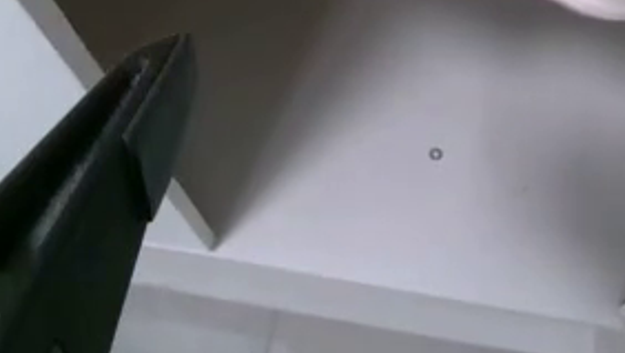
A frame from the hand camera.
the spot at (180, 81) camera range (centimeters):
11.8
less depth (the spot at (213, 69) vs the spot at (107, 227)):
spot at (107, 227)
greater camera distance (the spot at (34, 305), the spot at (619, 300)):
spot at (619, 300)
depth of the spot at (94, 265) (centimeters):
9.3
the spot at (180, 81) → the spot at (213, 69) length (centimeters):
44.3
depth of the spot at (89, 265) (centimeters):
9.2
